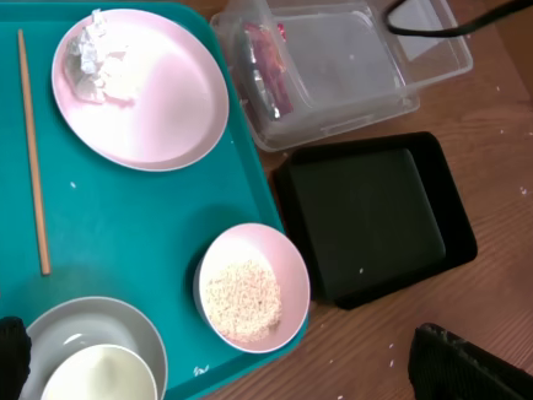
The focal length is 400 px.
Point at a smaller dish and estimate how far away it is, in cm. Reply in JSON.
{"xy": [251, 243], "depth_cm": 41.8}
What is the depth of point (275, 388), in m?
0.410
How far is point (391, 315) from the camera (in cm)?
49.5
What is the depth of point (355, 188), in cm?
52.5
